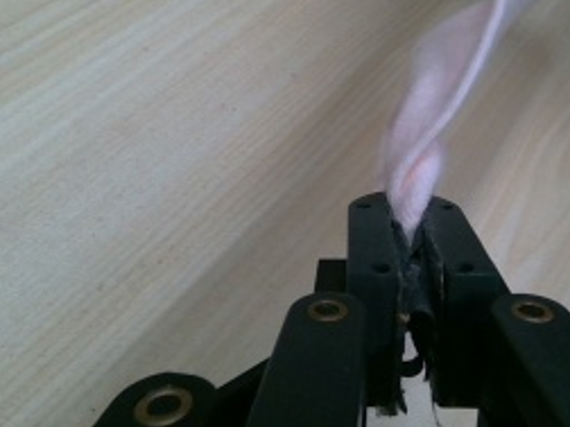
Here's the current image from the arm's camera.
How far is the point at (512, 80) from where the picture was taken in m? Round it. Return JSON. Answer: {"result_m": 0.19}
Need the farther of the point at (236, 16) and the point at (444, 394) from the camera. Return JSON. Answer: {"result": "point at (236, 16)"}
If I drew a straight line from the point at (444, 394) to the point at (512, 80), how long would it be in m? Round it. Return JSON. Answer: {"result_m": 0.16}
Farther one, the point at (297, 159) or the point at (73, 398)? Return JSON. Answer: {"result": "point at (297, 159)"}
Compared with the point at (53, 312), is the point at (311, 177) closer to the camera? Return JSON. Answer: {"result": false}
